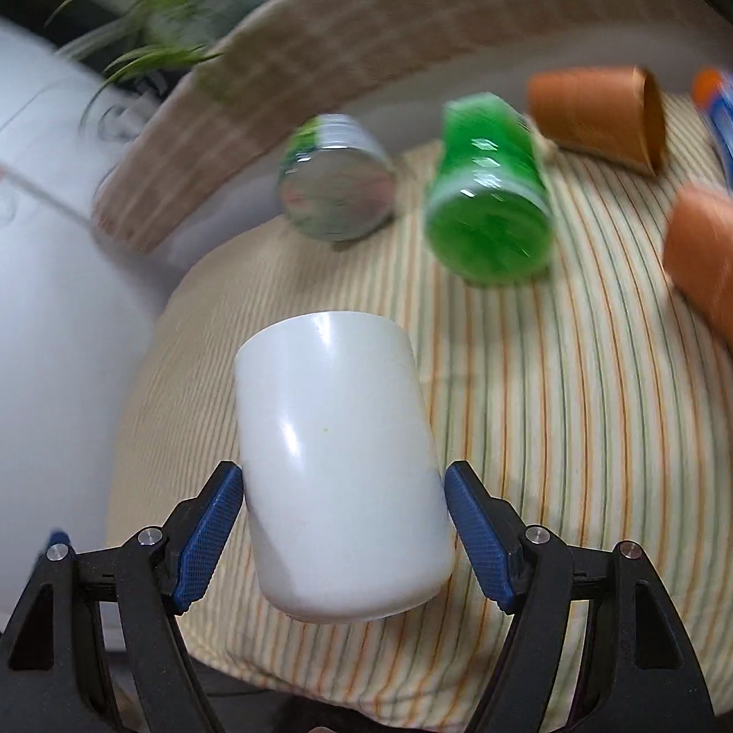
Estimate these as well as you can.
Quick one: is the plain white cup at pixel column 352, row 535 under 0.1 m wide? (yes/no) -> yes
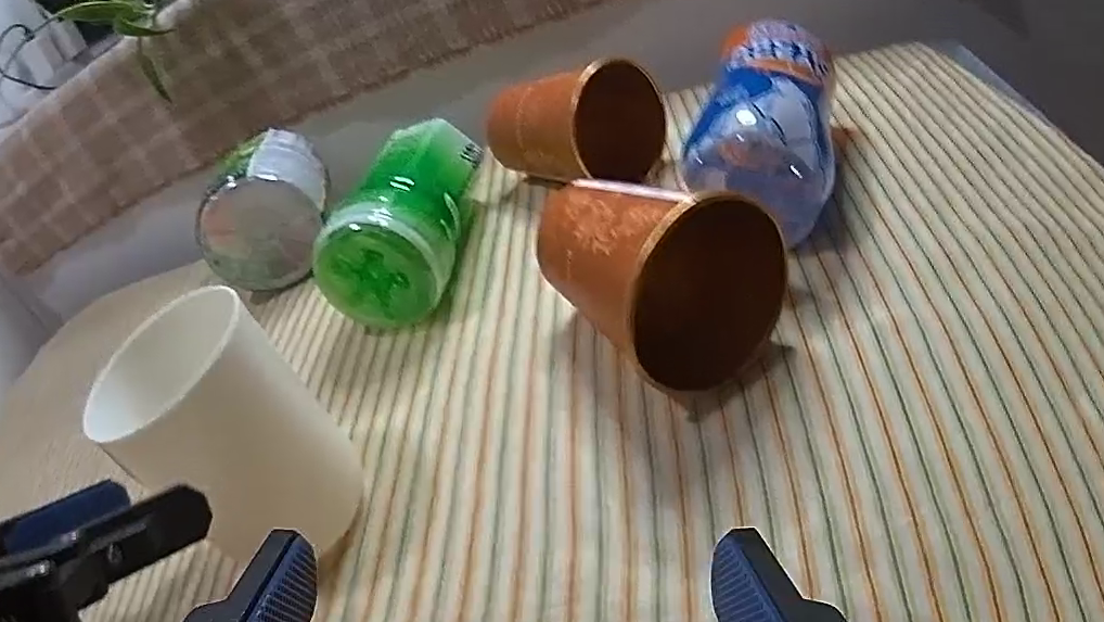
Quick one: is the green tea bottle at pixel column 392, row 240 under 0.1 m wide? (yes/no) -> yes
